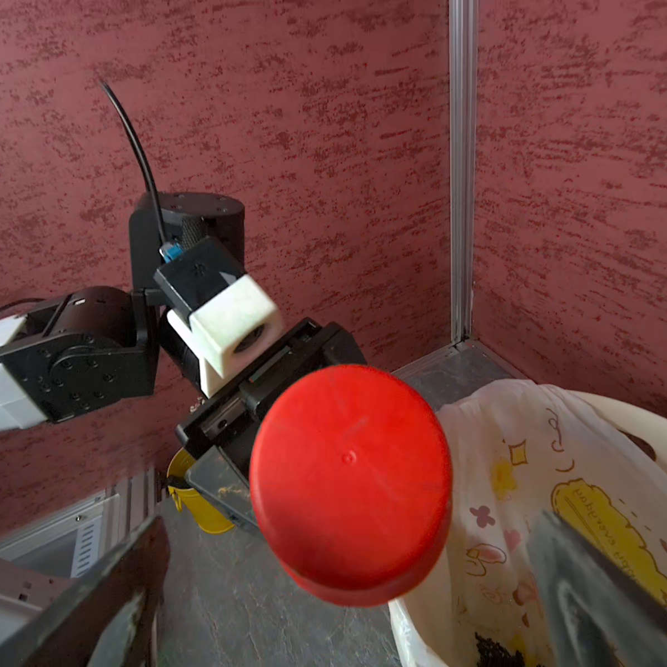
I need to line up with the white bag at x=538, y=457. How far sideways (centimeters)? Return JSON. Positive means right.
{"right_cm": 17.2}
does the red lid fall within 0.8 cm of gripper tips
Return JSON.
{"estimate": false}
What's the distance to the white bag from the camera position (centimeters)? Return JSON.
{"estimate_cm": 33.6}
